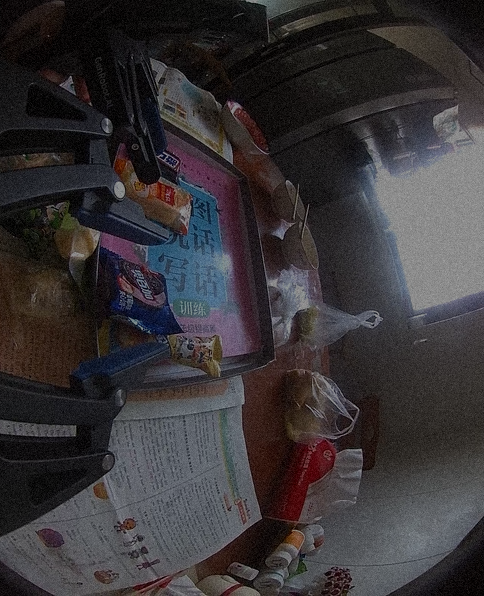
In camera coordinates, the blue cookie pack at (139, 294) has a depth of 0.15 meters.
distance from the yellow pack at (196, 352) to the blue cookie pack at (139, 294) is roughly 0.07 meters
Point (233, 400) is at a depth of 0.27 meters.
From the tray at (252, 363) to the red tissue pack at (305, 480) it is 0.26 meters.
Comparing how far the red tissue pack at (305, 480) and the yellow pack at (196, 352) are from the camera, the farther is the red tissue pack.
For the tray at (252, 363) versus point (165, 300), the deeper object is the tray at (252, 363).
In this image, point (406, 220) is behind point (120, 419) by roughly 0.85 meters.
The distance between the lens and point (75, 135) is 0.05 meters.
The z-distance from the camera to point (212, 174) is 0.32 meters.
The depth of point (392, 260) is 1.01 meters.
